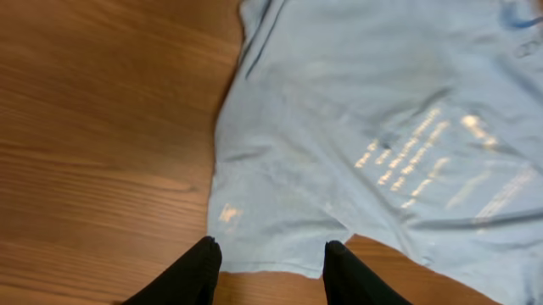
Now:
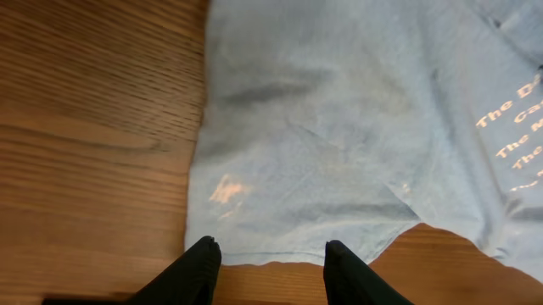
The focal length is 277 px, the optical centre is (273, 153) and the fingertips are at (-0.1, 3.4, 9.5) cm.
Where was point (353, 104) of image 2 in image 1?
[285, 160]
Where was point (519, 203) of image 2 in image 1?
[413, 216]
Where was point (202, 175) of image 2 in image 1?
[214, 203]
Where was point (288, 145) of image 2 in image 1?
[257, 183]
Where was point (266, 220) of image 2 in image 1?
[254, 234]
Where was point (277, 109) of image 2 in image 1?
[247, 164]
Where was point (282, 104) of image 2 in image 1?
[250, 162]
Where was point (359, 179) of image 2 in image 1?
[303, 203]
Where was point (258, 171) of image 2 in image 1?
[244, 200]
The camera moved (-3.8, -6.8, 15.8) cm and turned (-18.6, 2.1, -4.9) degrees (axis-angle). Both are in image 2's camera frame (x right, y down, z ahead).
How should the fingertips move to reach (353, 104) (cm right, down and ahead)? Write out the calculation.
Same point in image 1: (285, 160)
Lens distortion: small
Without the rotation = (285, 160) rotated by (18.6, -2.1, 4.9) degrees = (278, 68)
Disparity in x = 278 − 353 = -75 px
Pixels from centre = 278 − 273 = 5 px
Depth = (focal length × move right − pixels from centre × move ahead) ÷ disparity = (277 × (-3.8) − 5 × 15.8) ÷ (-75) = (-1052.6 − 79) ÷ (-75) = -1131.6 ÷ (-75) = 15.1 cm
Right of the camera = (x − centre x) × depth ÷ focal length = (353 − 273) × 15.1 ÷ 277 = 4.4 cm
Down from the camera = (y − centre y) × depth ÷ focal length = (104 − 153) × 15.1 ÷ 277 = -2.7 cm
Offset = (right, down, depth) − fingertips = (4.4, -2.7, 15.1) − (-0.1, 3.4, 9.5) = (4.5, -6.1, 5.6) cm
Between the fingers? no
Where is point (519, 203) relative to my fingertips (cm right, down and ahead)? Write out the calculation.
Same point in image 1: (413, 216)
Lens distortion: small
Without the rotation = (413, 216) rotated by (18.6, -2.1, 4.9) degrees = (395, 136)
Disparity in x = 395 − 519 = -124 px
Pixels from centre = 395 − 273 = 122 px
Depth = (focal length × move right − pixels from centre × move ahead) ÷ disparity = (277 × (-3.8) − 122 × 15.8) ÷ (-124) = (-1052.6 − 1927.6) ÷ (-124) = -2980.2 ÷ (-124) = 24.0 cm
Right of the camera ≈ 21.7 cm
Down from the camera ≈ 4.4 cm
Offset = (right, down, depth) − fingertips = (21.7, 4.4, 24.0) − (-0.1, 3.4, 9.5) = (21.8, 1.0, 14.5) cm
Between the fingers? no
